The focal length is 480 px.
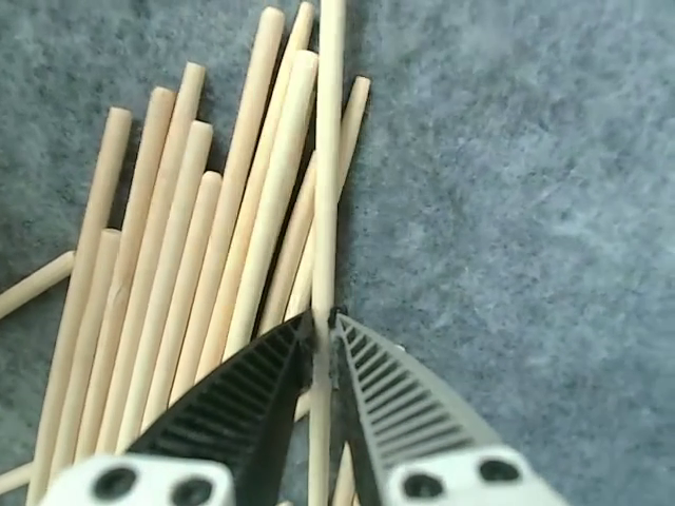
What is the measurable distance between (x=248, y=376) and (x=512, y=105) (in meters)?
0.086

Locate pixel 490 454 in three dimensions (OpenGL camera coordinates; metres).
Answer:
(0.025, -0.033, -0.077)

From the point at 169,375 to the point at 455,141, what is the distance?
0.099 metres

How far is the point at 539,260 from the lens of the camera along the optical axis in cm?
11.9

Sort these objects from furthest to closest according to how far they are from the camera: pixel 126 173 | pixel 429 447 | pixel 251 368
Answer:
pixel 126 173 > pixel 251 368 > pixel 429 447

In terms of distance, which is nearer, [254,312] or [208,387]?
[208,387]

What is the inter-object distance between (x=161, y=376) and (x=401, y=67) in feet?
0.338

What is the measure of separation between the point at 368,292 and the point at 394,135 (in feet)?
0.133

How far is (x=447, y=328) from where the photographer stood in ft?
0.412

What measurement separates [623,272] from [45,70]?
0.154 m

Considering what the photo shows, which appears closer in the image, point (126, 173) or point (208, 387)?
point (208, 387)

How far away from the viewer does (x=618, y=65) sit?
0.107 meters

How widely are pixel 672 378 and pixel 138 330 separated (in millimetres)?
141

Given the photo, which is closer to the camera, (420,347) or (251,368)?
(251,368)

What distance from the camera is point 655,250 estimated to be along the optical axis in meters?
0.116

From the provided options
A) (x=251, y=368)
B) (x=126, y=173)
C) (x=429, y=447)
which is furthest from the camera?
(x=126, y=173)

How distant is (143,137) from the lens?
119mm

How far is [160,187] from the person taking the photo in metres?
0.121

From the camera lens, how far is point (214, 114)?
119mm

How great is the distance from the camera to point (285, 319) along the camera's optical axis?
12.8 centimetres

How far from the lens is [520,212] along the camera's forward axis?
4.60 inches

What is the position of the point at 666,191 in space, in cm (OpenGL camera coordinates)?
(7.7, 1.4, -11.2)

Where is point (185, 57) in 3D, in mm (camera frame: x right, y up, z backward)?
(-37, 48, -117)
